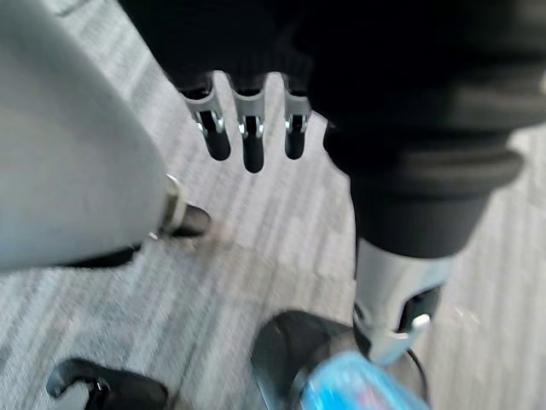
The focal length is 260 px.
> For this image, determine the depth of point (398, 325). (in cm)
9.1 cm
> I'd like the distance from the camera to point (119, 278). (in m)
0.461 m
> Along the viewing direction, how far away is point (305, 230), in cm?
60.6 cm
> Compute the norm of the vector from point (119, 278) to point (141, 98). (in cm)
34.8 cm
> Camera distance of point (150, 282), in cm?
47.7 cm
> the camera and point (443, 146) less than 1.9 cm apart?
no
